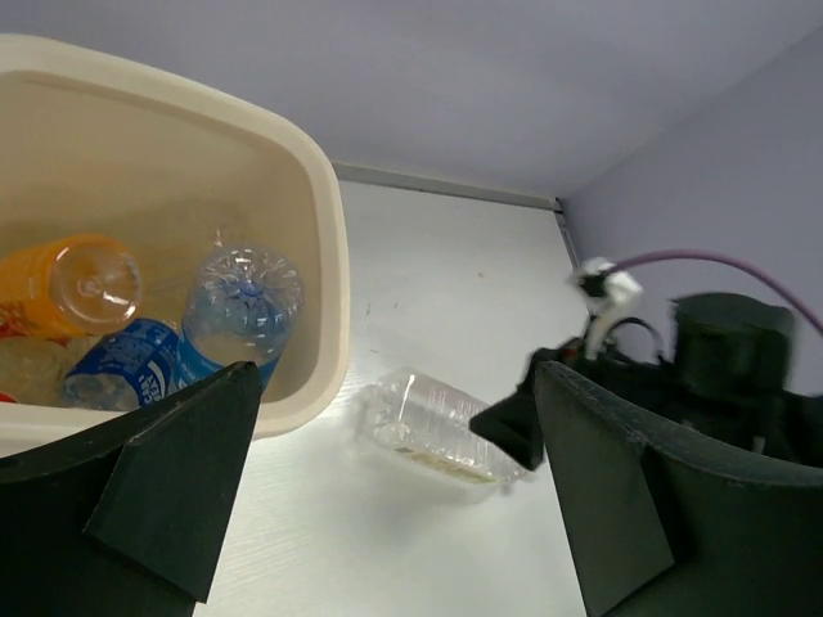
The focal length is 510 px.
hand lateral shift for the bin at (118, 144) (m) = 0.179 left
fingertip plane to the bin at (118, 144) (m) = 0.199
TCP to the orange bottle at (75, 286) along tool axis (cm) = 11.9
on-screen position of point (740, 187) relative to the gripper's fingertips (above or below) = above
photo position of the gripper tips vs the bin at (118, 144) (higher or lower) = lower
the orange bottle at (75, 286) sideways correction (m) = 0.195 left
